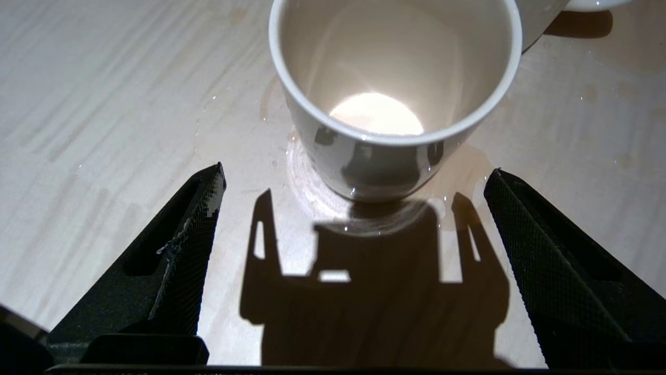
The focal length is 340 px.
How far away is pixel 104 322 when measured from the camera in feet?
0.207

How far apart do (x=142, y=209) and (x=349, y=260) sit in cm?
11.6

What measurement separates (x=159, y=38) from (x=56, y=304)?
165mm

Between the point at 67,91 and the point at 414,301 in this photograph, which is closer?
the point at 414,301

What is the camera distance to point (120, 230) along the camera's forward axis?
0.180m

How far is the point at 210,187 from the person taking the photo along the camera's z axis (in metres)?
0.104

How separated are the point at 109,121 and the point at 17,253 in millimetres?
86

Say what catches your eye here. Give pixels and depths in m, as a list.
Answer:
- cup [395,99]: 0.184 m

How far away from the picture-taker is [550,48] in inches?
7.86

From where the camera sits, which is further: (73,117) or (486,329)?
(73,117)

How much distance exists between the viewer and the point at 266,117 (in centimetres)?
20.0

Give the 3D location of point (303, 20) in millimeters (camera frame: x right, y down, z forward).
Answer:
(-11, -59, 115)

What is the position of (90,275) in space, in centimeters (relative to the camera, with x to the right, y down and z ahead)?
(-12.8, 4.5, 17.4)

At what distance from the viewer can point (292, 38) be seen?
11.3 cm

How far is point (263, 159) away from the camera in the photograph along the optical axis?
19.4 cm

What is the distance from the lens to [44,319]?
171 millimetres

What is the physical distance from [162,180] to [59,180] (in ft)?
0.197
